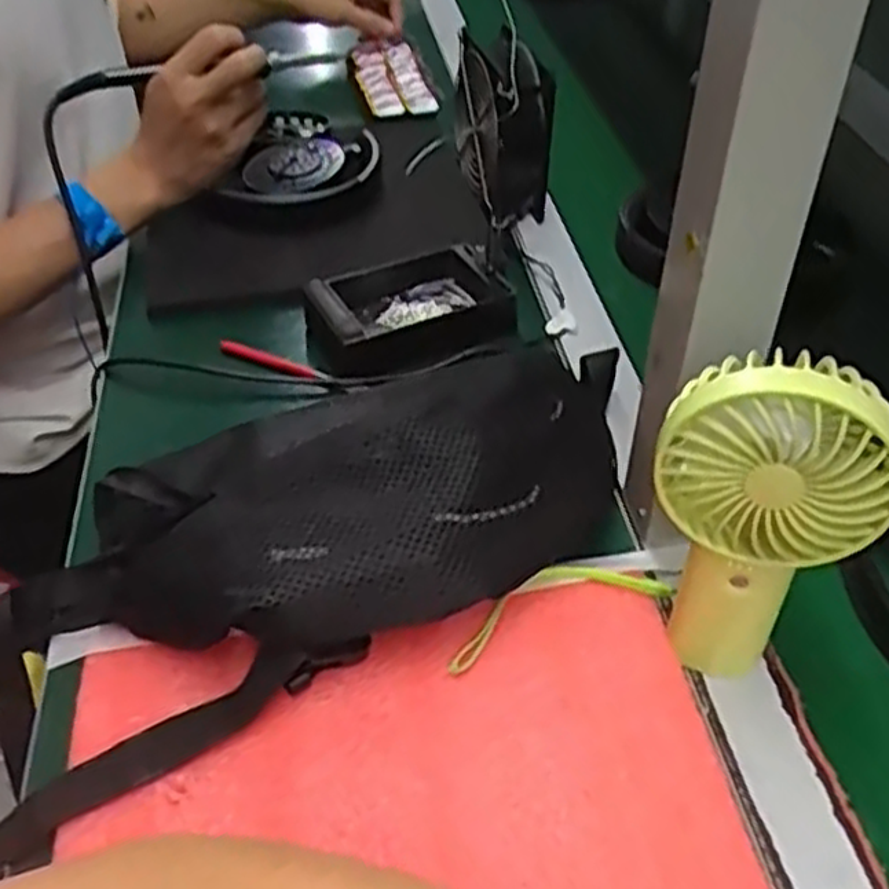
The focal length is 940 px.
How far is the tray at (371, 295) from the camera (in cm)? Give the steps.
Edge pixels: (309, 336), (511, 290)
Physical span ≈ 13.9 cm
Span in the image = sqrt((511 - 309)^2 + (336 - 290)^2) = 207 px
Depth = focal length * physical span / span in the image = 940 * 13.9 / 207 = 63.1 cm
